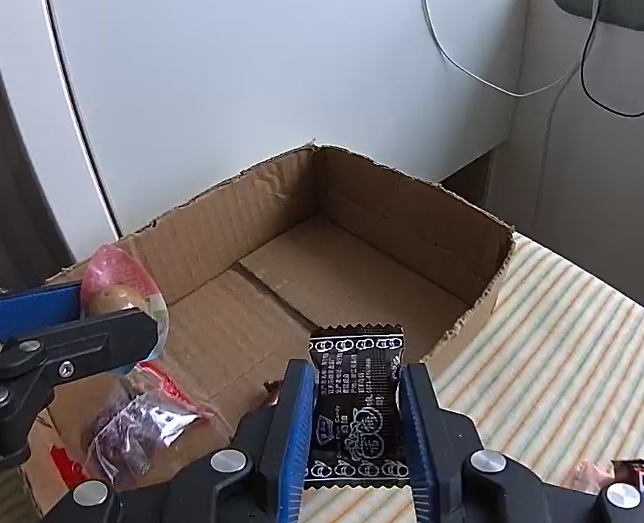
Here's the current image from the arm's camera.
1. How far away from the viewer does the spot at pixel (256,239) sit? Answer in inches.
approximately 12.4 inches
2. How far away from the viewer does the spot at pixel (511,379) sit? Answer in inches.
approximately 9.0 inches
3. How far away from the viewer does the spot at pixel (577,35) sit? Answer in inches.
approximately 19.7 inches
